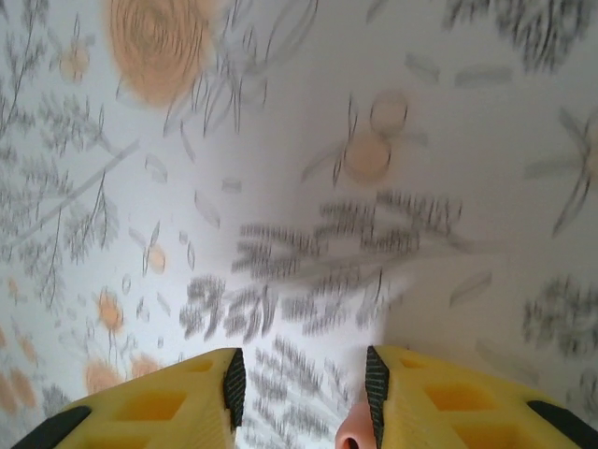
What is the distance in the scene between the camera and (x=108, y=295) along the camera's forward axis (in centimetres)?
15.9

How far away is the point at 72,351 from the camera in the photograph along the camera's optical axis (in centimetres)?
18.9

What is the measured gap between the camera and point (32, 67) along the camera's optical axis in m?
0.145

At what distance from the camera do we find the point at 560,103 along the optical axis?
67 mm

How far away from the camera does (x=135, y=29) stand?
0.371ft

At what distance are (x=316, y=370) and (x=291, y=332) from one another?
0.54 inches

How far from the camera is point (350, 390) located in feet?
0.351

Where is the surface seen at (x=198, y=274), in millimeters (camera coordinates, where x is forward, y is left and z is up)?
(127, 36, -17)

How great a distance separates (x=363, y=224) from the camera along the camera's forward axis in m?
0.092

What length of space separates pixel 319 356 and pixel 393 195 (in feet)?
0.179

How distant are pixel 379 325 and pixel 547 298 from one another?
3.9 centimetres

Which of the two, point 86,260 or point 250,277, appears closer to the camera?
point 250,277

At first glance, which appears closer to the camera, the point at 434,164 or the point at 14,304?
the point at 434,164

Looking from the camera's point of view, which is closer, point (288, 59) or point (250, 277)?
point (288, 59)

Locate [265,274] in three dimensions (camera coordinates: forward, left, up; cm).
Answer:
(11.2, 1.1, -1.5)

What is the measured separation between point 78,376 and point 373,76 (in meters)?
0.211

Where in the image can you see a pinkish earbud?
(354, 435)

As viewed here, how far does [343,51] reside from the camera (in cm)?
8.4
